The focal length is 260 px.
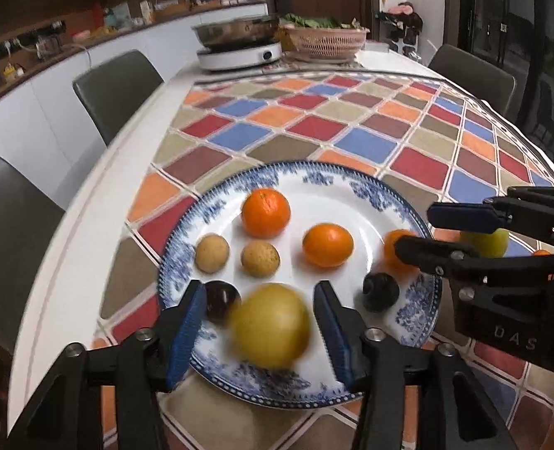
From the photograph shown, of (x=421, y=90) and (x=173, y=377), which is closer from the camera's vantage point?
(x=173, y=377)

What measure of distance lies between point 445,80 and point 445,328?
2.518ft

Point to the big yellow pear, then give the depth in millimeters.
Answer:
[271,326], 108 millimeters

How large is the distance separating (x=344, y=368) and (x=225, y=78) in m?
0.641

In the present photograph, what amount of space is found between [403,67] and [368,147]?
595 mm

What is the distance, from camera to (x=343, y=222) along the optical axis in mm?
213

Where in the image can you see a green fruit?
[486, 243]

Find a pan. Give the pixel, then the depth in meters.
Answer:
(237, 32), 0.511 meters

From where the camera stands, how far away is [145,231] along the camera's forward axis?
22.6 centimetres

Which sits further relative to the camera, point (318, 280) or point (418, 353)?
point (318, 280)

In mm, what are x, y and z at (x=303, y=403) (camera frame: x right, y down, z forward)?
(16, 99, 116)

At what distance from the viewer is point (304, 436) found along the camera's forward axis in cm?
11.1

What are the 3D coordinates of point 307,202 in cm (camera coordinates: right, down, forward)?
(2.8, -2.0, 23.1)

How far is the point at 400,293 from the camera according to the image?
0.161m

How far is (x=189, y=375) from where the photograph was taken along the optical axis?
13.9cm

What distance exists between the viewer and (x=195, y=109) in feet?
1.376

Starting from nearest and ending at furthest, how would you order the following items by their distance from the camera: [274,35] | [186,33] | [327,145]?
[327,145] → [274,35] → [186,33]

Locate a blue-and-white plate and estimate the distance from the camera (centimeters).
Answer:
[379,197], 21.9 centimeters

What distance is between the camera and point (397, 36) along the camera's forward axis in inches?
56.86

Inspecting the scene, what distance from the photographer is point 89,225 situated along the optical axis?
0.238 metres

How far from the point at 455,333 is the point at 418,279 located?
0.177 feet
